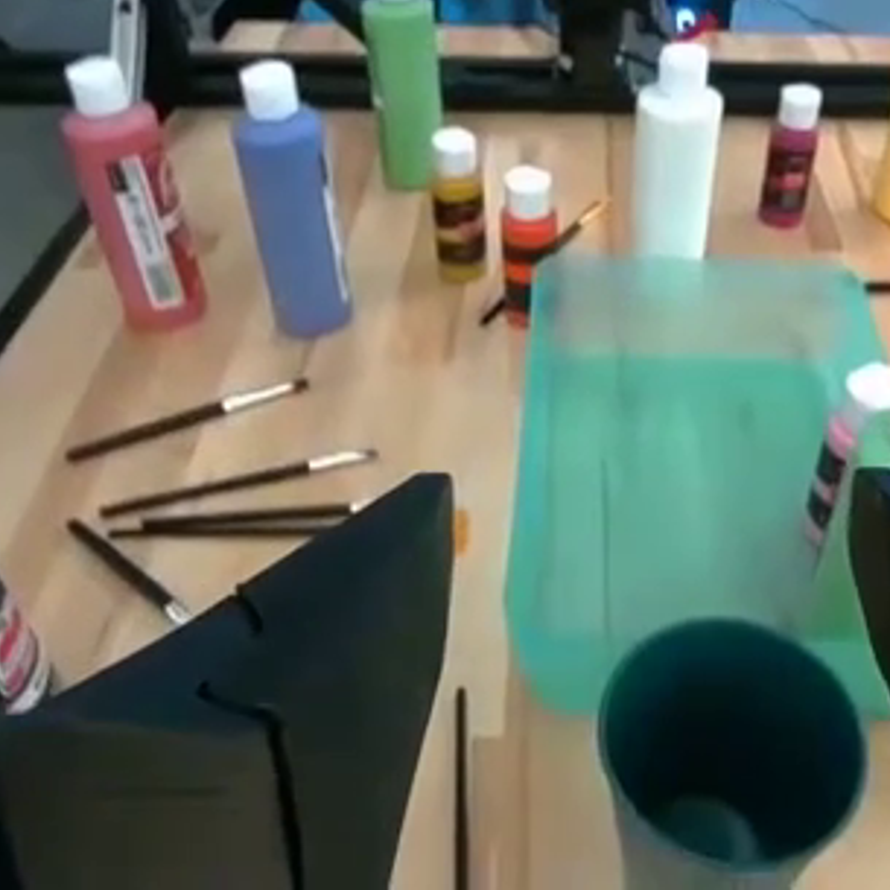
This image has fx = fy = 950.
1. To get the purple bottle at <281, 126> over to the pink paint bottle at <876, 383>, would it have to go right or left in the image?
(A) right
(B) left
A
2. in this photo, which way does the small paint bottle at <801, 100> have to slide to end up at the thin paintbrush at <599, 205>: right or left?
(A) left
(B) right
A
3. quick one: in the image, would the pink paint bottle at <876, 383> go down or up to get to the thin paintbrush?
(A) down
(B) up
B
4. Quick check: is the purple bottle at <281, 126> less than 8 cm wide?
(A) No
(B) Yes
B
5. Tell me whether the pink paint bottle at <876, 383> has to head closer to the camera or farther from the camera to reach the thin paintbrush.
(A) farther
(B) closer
A
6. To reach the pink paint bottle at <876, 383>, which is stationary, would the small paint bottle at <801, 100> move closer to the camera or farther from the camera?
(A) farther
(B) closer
B
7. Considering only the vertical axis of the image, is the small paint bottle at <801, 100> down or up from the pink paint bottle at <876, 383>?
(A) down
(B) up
B
